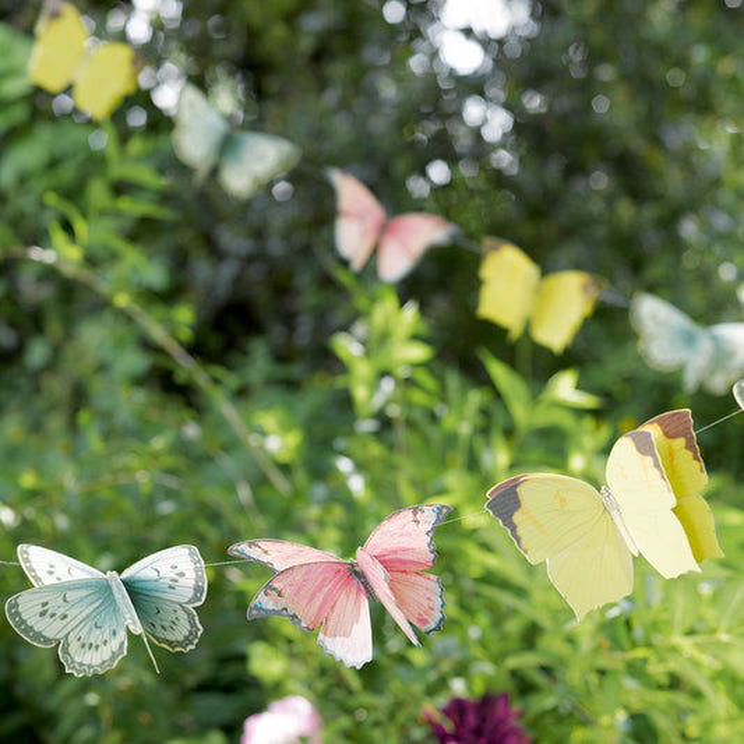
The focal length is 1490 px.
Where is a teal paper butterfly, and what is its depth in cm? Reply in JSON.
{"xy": [108, 605], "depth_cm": 76.2}
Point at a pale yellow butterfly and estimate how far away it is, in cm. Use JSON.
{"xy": [533, 296], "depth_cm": 128.1}
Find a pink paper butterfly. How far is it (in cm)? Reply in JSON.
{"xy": [353, 582], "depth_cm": 76.3}
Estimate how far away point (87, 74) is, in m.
1.297
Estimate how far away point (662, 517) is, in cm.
73.9
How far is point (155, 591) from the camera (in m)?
0.754
